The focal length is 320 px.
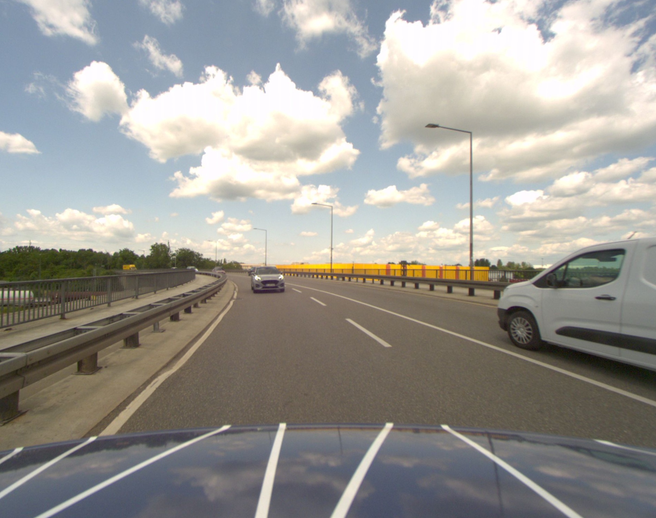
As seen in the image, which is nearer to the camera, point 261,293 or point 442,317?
point 442,317

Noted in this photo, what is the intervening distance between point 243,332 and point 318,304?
17.7 ft

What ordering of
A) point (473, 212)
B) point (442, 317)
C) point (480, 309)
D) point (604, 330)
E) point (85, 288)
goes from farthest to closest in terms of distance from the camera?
point (473, 212), point (480, 309), point (442, 317), point (85, 288), point (604, 330)

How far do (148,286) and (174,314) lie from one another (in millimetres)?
7370

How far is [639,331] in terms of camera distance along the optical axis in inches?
164

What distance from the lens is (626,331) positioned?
428 centimetres

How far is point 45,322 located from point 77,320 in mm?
1245

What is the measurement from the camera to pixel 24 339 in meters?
5.51

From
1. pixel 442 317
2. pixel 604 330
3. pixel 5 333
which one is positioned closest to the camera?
pixel 604 330

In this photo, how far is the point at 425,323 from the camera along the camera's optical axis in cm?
898

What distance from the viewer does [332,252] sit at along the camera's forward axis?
124ft

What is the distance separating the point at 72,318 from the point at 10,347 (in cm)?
311

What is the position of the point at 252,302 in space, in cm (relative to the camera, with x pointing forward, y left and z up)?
(1386, 344, -198)

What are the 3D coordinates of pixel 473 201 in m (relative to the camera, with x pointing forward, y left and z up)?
(18.23, -7.54, 3.03)

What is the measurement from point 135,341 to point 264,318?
16.9 ft

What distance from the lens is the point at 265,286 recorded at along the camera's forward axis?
1669cm

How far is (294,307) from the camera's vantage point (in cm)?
1203

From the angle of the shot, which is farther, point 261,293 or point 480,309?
point 261,293

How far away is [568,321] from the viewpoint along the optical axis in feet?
16.5

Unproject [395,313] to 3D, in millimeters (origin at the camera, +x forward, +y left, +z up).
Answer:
(10531, -2079, -1772)

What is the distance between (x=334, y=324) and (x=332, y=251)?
29.4 metres

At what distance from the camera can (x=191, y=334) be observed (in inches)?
278

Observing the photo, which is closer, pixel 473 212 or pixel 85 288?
pixel 85 288
